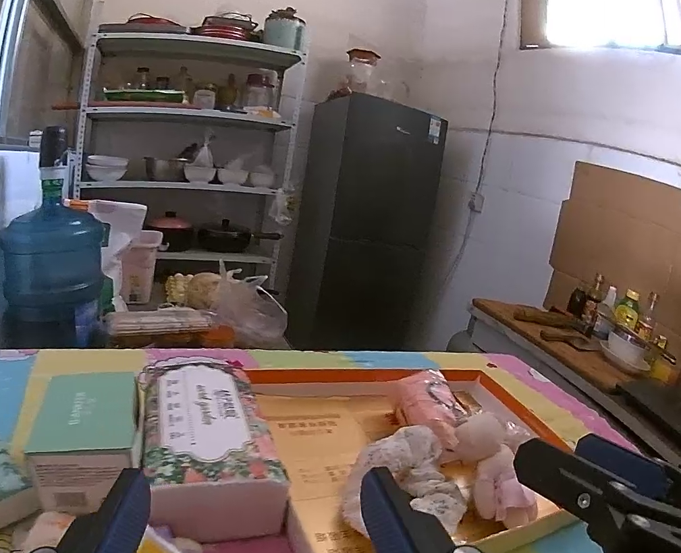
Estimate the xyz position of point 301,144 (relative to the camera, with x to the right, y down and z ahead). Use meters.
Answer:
(-0.190, -0.746, 2.245)

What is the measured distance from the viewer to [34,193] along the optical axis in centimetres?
99.7

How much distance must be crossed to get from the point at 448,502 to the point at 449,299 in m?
2.022

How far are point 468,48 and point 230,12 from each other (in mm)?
1296

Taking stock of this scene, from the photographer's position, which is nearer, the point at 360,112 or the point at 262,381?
the point at 262,381

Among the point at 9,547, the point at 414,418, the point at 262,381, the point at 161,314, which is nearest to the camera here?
the point at 9,547

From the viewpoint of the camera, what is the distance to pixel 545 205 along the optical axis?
1.696m

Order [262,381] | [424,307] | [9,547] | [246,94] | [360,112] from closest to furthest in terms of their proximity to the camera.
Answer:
[9,547]
[262,381]
[360,112]
[246,94]
[424,307]

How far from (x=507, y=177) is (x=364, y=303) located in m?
0.983

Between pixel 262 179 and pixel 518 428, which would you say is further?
pixel 262 179

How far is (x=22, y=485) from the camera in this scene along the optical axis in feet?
0.549

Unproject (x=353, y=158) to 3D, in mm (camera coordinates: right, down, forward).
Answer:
(78, -553, 1884)

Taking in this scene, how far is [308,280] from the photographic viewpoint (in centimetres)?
212.4

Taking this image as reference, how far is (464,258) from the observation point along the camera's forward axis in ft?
7.022

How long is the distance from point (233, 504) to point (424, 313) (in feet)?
7.350

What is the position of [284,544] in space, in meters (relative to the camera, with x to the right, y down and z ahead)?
(-0.029, 0.163, 0.214)

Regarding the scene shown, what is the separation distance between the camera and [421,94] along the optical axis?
2.482 metres

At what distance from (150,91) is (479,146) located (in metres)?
1.620

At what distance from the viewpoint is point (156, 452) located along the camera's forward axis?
200 millimetres

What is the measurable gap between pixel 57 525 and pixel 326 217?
1.893 m

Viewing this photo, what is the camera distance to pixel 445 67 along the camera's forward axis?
2.276 metres

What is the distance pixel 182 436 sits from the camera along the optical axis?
215mm

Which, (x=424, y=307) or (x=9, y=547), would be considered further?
(x=424, y=307)
